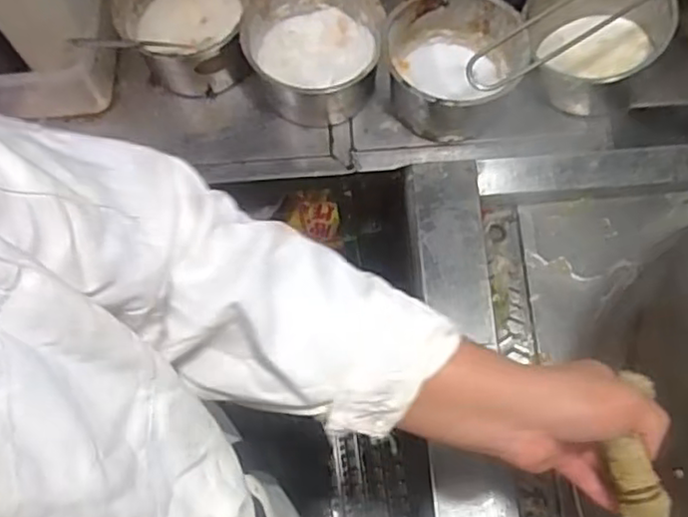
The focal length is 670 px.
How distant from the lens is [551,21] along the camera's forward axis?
2.585 ft

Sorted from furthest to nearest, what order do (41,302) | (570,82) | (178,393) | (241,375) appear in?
(570,82)
(241,375)
(178,393)
(41,302)

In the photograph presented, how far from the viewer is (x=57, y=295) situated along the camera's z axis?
274 millimetres

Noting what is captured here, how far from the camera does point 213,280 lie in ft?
1.167

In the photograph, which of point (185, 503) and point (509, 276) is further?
point (509, 276)

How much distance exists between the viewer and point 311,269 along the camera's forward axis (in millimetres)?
390

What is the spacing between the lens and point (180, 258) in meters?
0.360

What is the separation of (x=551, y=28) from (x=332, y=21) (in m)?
0.261

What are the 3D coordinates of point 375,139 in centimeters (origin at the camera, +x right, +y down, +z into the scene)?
(3.7, -14.0, 78.8)

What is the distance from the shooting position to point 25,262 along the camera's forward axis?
10.13 inches

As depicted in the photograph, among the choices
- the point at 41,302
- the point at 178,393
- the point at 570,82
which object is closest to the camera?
the point at 41,302

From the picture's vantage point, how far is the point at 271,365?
0.375 metres

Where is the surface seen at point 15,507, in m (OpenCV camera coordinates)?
(-0.113, 0.085, 0.229)

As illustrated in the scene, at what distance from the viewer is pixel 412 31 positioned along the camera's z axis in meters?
0.767

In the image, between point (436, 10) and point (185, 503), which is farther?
point (436, 10)

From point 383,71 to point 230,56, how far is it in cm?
17.9

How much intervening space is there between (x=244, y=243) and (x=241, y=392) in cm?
9.0

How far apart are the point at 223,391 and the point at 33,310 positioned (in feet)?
0.481

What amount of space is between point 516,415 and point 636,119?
0.493m

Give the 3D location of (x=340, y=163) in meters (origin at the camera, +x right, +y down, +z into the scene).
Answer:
(-0.004, -0.109, 0.769)

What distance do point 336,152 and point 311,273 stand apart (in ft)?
1.345

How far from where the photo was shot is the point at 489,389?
0.394m

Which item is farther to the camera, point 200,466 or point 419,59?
point 419,59
